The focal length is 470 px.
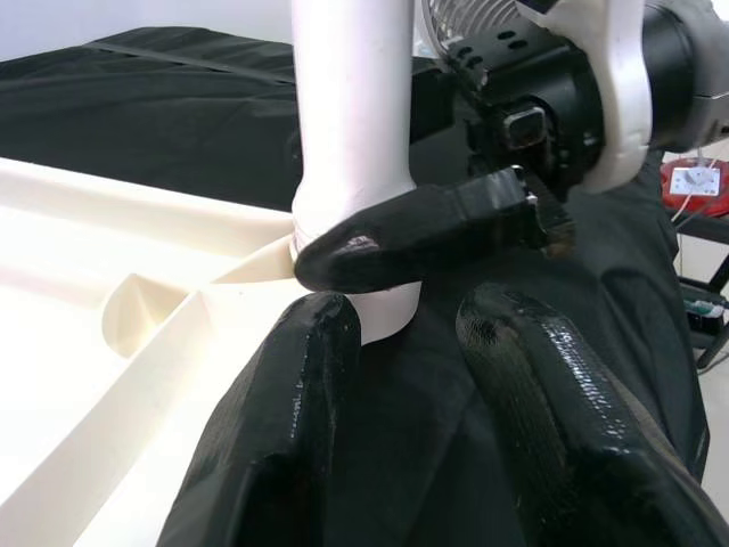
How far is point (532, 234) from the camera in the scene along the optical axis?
0.12 metres

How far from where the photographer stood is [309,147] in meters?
0.15

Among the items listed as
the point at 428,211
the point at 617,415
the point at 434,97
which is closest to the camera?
the point at 617,415

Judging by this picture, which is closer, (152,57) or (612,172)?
(612,172)

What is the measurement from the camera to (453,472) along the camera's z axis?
0.469 ft

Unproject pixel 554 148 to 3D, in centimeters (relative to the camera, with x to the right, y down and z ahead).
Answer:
(5.4, -3.7, 13.5)

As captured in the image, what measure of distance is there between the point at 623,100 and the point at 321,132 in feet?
0.29

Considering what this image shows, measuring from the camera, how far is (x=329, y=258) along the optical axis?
0.12 metres

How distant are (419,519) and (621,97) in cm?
13.2

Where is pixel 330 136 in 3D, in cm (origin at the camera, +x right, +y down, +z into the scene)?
(-1.2, -4.3, 14.3)

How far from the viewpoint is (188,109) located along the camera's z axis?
0.40m

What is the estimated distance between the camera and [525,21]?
147 mm

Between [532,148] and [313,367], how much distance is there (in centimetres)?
10.6

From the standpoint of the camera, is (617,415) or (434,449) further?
(434,449)

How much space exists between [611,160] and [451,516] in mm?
115

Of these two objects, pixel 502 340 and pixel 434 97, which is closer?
pixel 502 340

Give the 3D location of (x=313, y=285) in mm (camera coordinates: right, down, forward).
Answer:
(-16, 3, 133)

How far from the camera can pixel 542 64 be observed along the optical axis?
0.427 feet

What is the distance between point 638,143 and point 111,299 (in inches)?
7.09

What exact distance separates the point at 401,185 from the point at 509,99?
0.139 feet

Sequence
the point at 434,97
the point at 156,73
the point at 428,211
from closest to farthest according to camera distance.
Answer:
the point at 428,211, the point at 434,97, the point at 156,73

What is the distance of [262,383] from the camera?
6.4cm

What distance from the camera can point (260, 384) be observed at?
0.06 m
